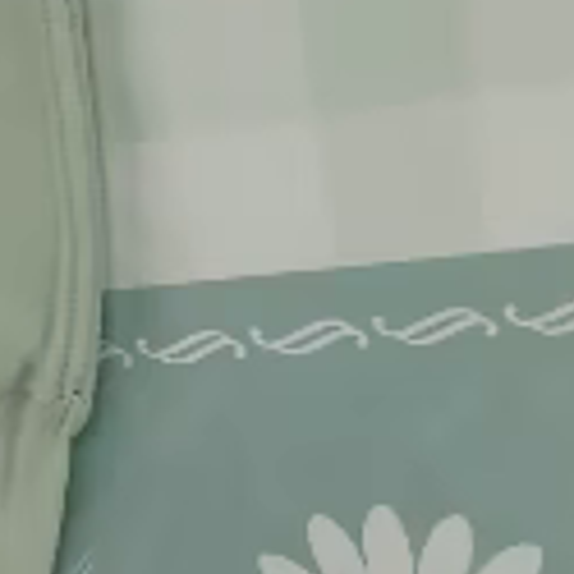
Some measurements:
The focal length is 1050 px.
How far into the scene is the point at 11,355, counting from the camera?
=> It's about 345 mm away.
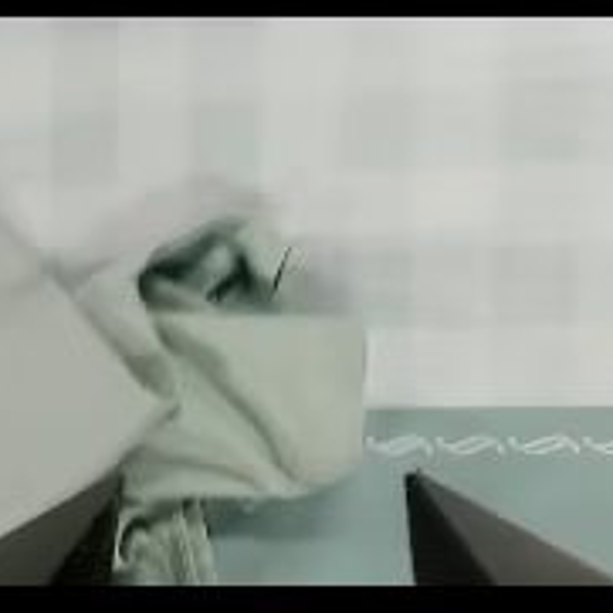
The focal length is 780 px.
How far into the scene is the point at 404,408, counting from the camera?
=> It's about 414 mm away.
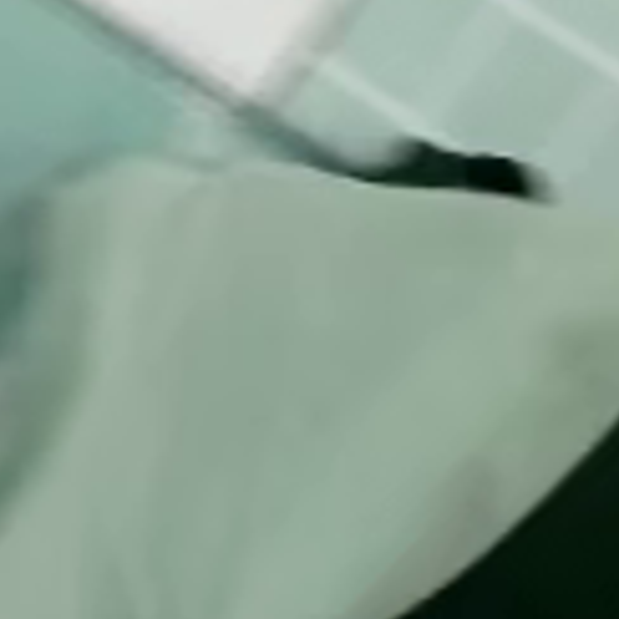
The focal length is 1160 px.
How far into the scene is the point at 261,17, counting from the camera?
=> It's about 455 mm away.
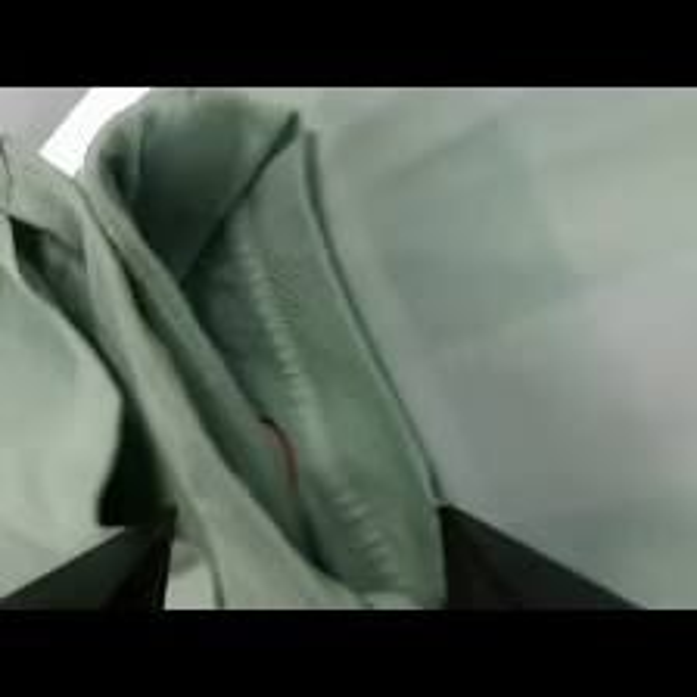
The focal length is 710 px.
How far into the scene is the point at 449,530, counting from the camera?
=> It's about 185 mm away.
